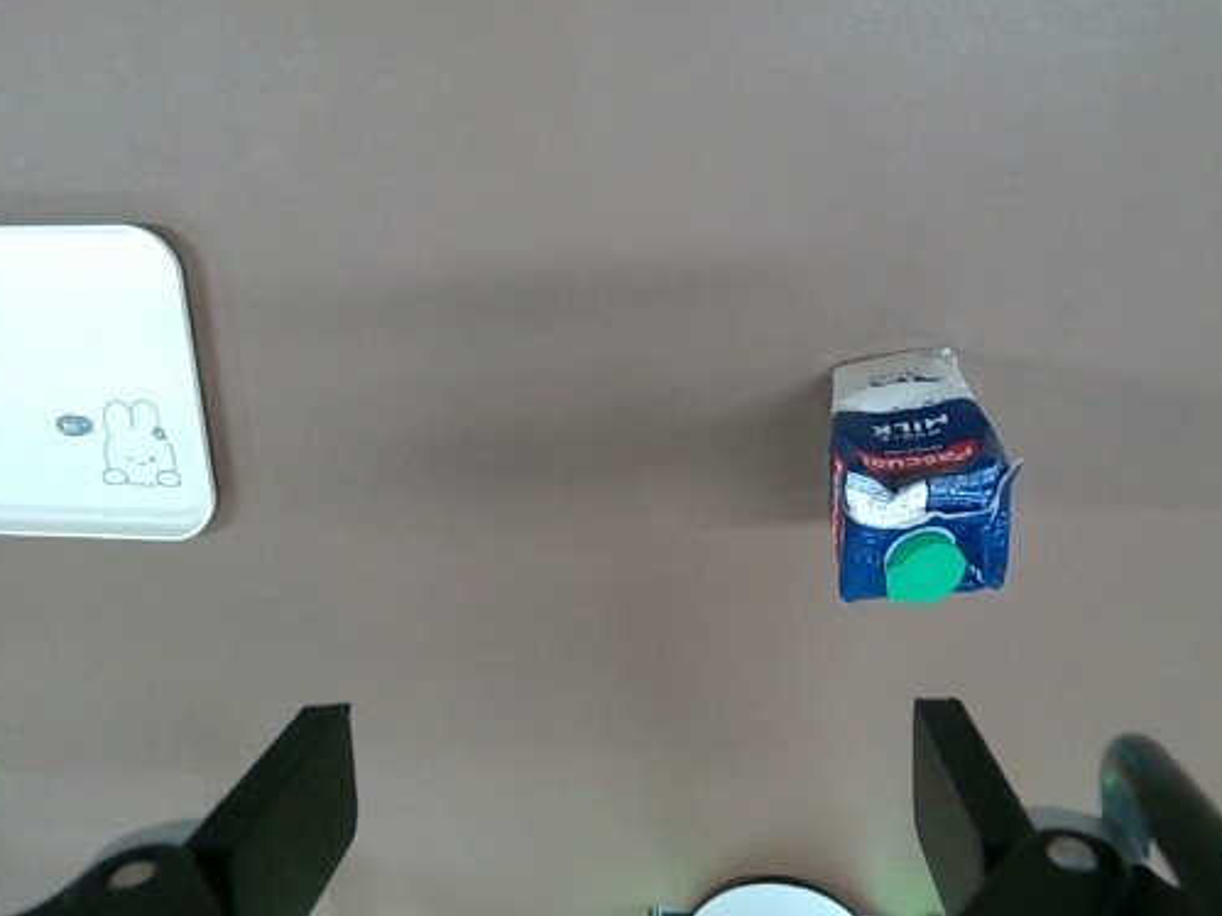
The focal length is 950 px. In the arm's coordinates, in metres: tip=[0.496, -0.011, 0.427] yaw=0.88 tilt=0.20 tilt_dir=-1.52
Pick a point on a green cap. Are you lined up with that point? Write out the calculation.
Green cap: pixel (926, 564)
Spot straight below the gripper: (773, 296)
Offset right in the image ≈ 0.076 m
Offset up in the image ≈ -0.078 m
Image right, in the arm's axes = (cos(yaw), sin(yaw)) = (cos(0.88), sin(0.88)) = (0.637, 0.771)
Image up, in the arm's axes = (-sin(yaw), cos(yaw)) = (-0.771, 0.637)
Move = offset right × image right + offset up × image up = 0.076 × (0.637, 0.771) + (-0.078) × (-0.771, 0.637) = (0.109, 0.009) m
Target = tip + move = (0.496, -0.011) + (0.109, 0.009) = (0.605, -0.002) m
Length of the move = √(0.109² + 0.009²) = 0.109 m
Lined up (within 0.02 m)? 0.109 ≥ 0.02, so no
